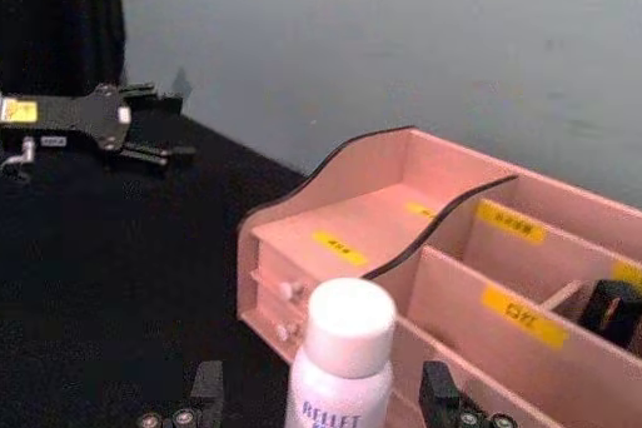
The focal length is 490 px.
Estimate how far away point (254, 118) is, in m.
0.749
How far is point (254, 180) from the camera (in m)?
0.659
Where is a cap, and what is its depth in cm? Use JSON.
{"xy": [351, 310], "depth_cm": 19.5}
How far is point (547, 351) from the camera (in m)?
0.270
